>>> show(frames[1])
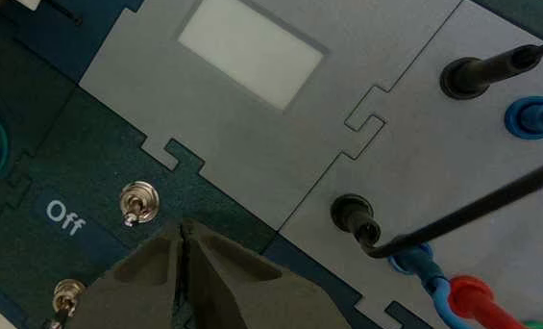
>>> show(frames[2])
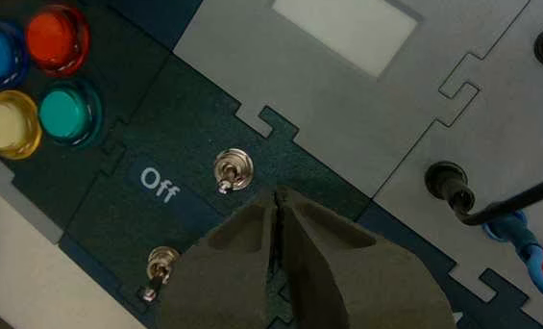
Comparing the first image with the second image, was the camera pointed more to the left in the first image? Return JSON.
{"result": "no"}
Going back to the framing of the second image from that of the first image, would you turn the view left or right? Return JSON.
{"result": "left"}
